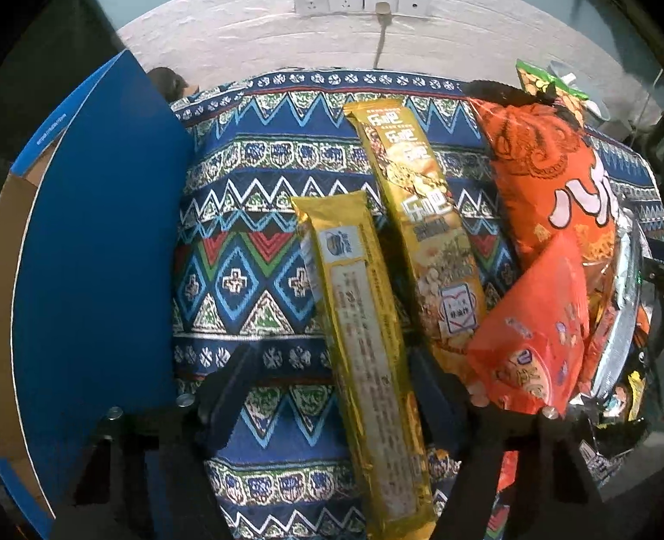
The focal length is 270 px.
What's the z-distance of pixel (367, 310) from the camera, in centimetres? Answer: 11.6 cm.
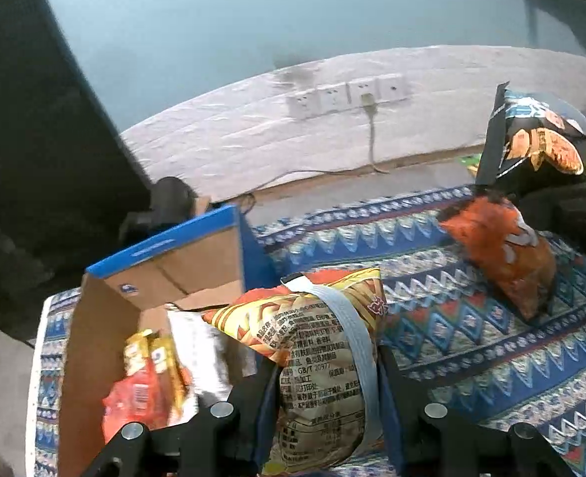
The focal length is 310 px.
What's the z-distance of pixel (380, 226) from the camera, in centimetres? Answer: 36.3 cm.
